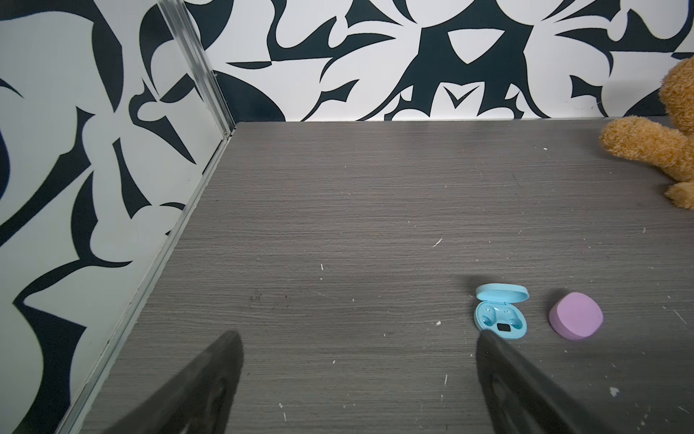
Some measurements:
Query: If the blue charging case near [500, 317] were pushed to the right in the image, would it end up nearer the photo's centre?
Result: no
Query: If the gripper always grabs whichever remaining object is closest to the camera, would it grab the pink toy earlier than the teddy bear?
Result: yes
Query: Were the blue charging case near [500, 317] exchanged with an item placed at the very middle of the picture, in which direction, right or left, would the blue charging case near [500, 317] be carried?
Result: left
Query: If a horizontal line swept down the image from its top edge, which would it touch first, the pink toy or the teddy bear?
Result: the teddy bear
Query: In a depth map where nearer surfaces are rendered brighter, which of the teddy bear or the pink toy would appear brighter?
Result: the pink toy
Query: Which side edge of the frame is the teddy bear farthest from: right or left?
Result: left
